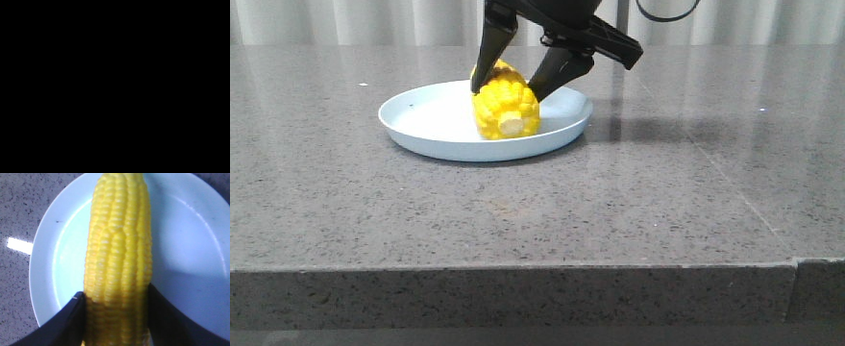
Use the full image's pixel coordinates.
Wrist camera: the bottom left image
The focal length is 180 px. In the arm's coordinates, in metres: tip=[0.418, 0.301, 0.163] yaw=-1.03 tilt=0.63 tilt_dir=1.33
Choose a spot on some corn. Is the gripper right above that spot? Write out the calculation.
Corn: at (118, 256)
Where the gripper would land: (118, 303)
Offset right in the picture ≈ 0.009 m
Offset up in the picture ≈ 0.030 m
Picture right, in the arm's axes = (cos(yaw), sin(yaw)) = (cos(-1.03), sin(-1.03)) = (0.515, -0.857)
Picture up, in the arm's axes = (-sin(yaw), cos(yaw)) = (0.857, 0.515)
Move = offset right × picture right + offset up × picture up = 0.009 × (0.515, -0.857) + 0.030 × (0.857, 0.515) = (0.030, 0.008) m
New position = tip + move = (0.418, 0.301) + (0.030, 0.008) = (0.448, 0.309) m
Distance to move = √(0.030² + 0.008²) = 0.031 m
Lined up (within 0.02 m)? 0.031 ≥ 0.02, so no
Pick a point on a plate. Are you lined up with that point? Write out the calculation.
Plate: at (187, 238)
Where the gripper would land: (118, 303)
Offset right in the picture ≈ 0.041 m
Offset up in the picture ≈ 0.044 m
Picture right, in the arm's axes = (cos(yaw), sin(yaw)) = (cos(-1.03), sin(-1.03)) = (0.515, -0.857)
Picture up, in the arm's axes = (-sin(yaw), cos(yaw)) = (0.857, 0.515)
Move = offset right × picture right + offset up × picture up = 0.041 × (0.515, -0.857) + 0.044 × (0.857, 0.515) = (0.059, -0.012) m
New position = tip + move = (0.418, 0.301) + (0.059, -0.012) = (0.477, 0.289) m
Distance to move = √(0.059² + (-0.012)²) = 0.060 m
Lined up (within 0.02 m)? 0.060 ≥ 0.02, so no
